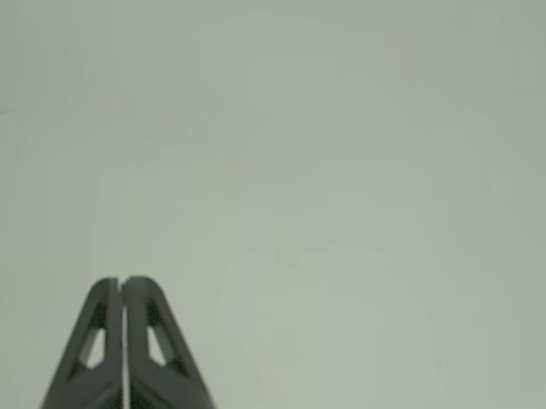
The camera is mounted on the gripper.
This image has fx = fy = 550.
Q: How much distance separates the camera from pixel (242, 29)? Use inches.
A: 21.1 in
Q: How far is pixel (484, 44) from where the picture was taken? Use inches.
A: 23.3 in
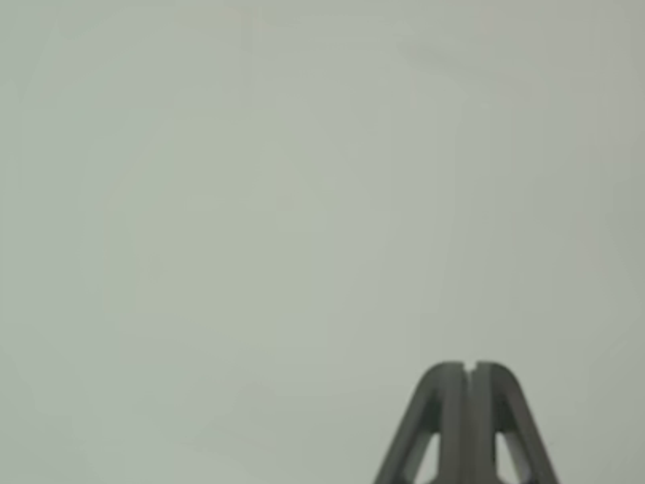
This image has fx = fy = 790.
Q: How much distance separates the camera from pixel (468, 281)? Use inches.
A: 23.1 in
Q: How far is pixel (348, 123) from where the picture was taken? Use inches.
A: 21.8 in
